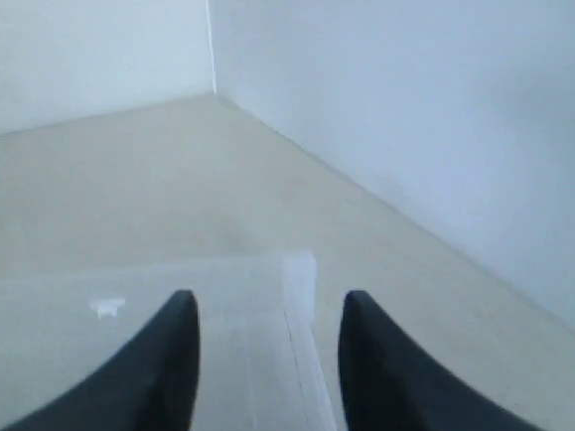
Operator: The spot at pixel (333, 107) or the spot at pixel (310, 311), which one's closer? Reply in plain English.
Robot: That would be the spot at pixel (310, 311).
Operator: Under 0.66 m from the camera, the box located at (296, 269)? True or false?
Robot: True
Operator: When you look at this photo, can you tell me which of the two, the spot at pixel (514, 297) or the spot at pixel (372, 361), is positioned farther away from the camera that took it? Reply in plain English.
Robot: The spot at pixel (514, 297), I'd say.
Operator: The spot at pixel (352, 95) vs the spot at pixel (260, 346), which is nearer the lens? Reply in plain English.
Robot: The spot at pixel (260, 346) is closer to the camera.
